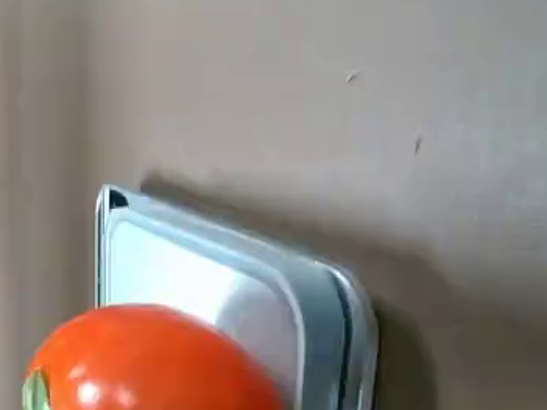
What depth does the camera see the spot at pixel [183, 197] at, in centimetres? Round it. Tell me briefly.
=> The estimated depth of the spot at pixel [183, 197] from the camera is 28 centimetres.
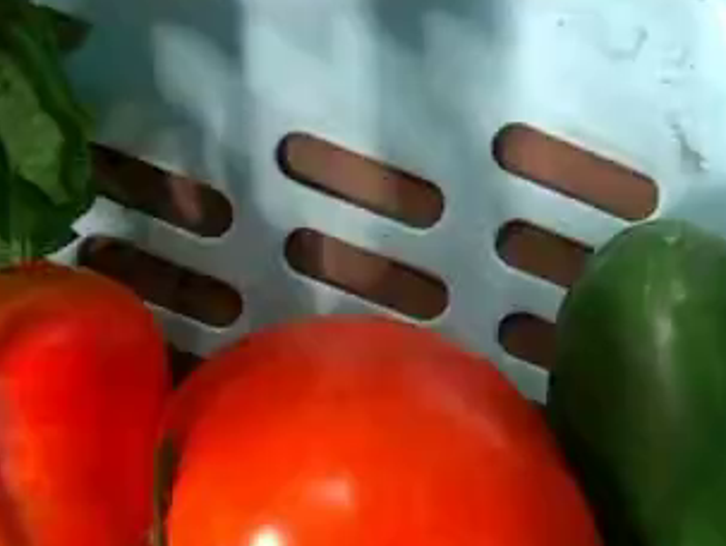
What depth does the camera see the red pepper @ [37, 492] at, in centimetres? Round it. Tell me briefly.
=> The estimated depth of the red pepper @ [37, 492] from the camera is 16 centimetres.
